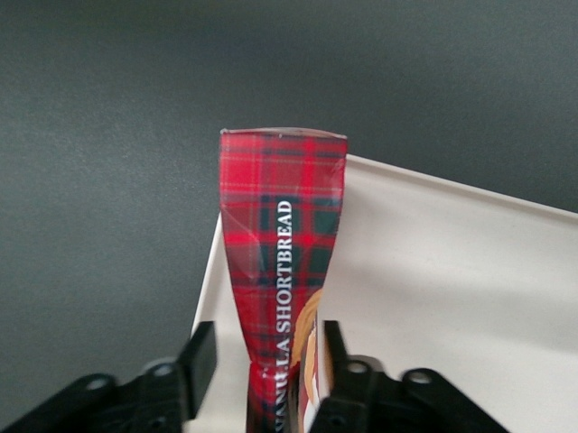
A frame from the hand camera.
lateral correction for the pale tray @ (434, 290): Right.
finger alignment to the red cookie box @ (284, 225): Right: 0.4 inches, up: 2.3 inches.
the red cookie box @ (284, 225) distance from lens: 4.5 inches.
